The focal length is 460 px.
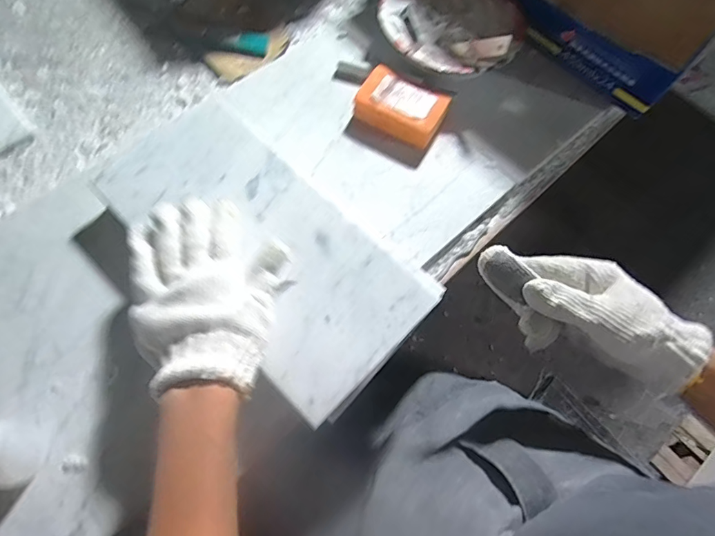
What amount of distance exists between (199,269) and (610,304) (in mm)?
309

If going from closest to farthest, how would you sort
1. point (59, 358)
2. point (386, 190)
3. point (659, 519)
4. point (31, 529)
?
point (659, 519) < point (31, 529) < point (59, 358) < point (386, 190)

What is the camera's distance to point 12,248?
1.412ft

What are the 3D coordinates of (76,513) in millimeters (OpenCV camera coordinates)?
(-216, 189, 355)

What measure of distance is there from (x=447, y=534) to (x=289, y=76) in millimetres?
488

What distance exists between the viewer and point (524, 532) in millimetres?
252

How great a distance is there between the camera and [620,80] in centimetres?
53.5

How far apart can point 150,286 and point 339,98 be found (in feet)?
1.02

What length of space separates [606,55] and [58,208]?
0.61 meters

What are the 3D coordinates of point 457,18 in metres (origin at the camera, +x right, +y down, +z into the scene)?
(0.119, -0.295, 0.544)

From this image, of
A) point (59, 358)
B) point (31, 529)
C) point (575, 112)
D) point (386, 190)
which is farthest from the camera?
point (575, 112)

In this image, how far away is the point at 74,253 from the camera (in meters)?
0.43

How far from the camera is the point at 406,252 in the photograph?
18.24 inches

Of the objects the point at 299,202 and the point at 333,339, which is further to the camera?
the point at 299,202

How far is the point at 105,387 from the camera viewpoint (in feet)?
1.30

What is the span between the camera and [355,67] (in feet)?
1.77

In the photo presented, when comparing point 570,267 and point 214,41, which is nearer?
point 570,267

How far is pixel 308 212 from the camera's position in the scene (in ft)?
1.39

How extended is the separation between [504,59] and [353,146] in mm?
196

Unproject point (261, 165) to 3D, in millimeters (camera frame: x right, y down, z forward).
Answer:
(-92, -99, 444)

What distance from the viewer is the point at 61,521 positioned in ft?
1.15

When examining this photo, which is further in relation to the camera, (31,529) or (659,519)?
(31,529)

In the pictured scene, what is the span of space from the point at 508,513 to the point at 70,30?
27.20 inches
